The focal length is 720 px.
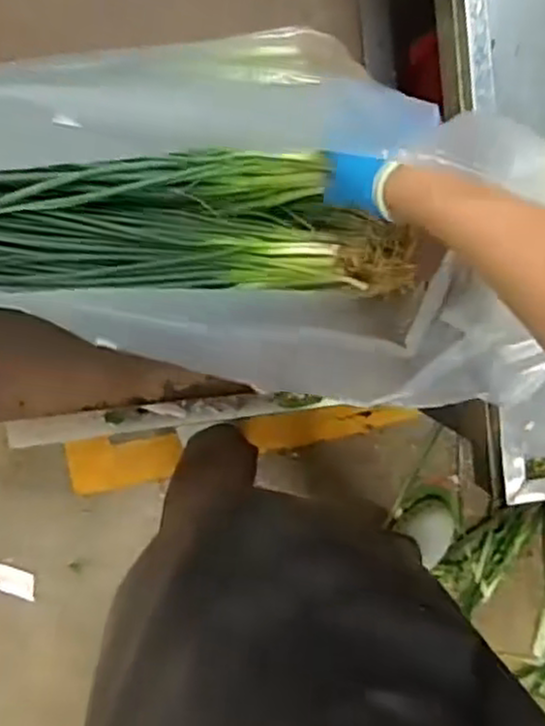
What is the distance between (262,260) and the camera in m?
0.67

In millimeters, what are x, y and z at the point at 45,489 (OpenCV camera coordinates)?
(-408, 223, 1326)

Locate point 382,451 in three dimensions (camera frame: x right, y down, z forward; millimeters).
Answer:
(215, 168, 1430)

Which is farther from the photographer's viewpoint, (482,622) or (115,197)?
(482,622)

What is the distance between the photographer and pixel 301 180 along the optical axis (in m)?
0.64

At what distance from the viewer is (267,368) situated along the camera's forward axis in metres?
0.51

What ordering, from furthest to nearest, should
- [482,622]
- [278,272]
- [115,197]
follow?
[482,622] → [278,272] → [115,197]

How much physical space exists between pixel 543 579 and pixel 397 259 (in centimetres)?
107.9

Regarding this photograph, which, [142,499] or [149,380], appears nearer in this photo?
[149,380]

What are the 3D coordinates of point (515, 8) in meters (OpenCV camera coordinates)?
(0.194, -0.283, 0.551)

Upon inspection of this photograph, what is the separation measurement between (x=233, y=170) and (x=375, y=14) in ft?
1.15

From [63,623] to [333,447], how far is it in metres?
0.59

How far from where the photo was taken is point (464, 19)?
0.53 metres

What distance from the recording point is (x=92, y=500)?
1.35m

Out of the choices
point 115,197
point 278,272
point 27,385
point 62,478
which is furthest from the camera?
point 62,478

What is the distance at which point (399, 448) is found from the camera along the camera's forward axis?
1.44 metres

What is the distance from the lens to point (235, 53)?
0.69 meters

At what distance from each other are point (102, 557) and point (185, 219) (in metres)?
0.90

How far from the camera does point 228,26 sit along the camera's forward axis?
74.8 centimetres

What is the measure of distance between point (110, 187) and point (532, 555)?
4.105 ft

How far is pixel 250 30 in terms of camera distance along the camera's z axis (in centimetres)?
73.9

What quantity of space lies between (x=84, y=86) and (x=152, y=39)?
166mm

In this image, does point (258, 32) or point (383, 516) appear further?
point (383, 516)
